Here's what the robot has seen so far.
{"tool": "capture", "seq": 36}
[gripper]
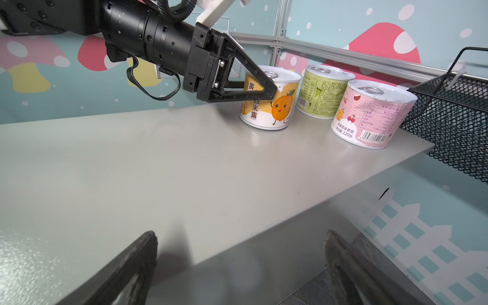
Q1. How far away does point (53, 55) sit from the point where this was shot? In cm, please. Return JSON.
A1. {"estimate_cm": 44}

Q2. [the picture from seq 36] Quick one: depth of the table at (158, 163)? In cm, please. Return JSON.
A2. {"estimate_cm": 16}

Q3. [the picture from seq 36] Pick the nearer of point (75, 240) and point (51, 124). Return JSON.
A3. {"estimate": "point (75, 240)"}

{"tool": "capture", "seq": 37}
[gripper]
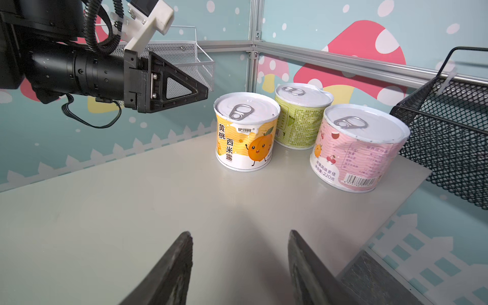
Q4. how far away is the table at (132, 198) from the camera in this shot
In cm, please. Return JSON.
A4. {"estimate_cm": 16}

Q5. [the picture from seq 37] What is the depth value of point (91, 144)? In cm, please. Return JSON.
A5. {"estimate_cm": 53}

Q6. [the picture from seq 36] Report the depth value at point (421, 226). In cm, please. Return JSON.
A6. {"estimate_cm": 43}

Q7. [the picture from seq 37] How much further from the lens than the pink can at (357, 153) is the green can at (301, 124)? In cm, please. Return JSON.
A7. {"estimate_cm": 5}

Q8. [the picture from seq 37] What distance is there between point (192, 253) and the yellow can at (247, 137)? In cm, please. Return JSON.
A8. {"estimate_cm": 11}

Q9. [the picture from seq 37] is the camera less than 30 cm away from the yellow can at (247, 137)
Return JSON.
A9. {"estimate": true}

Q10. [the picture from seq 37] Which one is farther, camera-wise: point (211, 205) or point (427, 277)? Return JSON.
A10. {"estimate": "point (427, 277)"}

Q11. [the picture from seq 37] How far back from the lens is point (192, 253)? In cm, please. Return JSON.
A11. {"estimate_cm": 8}

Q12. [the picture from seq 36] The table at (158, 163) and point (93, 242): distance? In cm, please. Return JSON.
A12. {"estimate_cm": 7}

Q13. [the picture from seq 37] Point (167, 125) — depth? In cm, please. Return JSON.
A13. {"estimate_cm": 64}

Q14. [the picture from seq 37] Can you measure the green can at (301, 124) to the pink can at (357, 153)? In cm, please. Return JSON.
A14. {"estimate_cm": 7}

